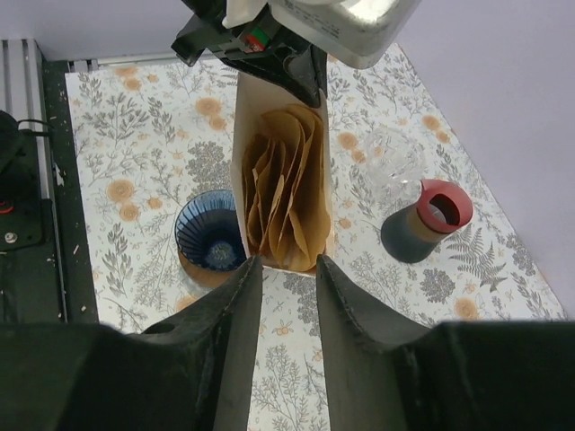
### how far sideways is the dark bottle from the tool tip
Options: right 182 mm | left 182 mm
right 182 mm

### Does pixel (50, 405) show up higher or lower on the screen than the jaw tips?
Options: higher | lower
lower

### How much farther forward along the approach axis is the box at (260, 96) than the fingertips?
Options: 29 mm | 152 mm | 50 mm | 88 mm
152 mm

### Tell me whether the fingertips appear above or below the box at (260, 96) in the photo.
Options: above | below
below

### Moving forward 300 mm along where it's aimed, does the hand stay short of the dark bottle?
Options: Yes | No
No

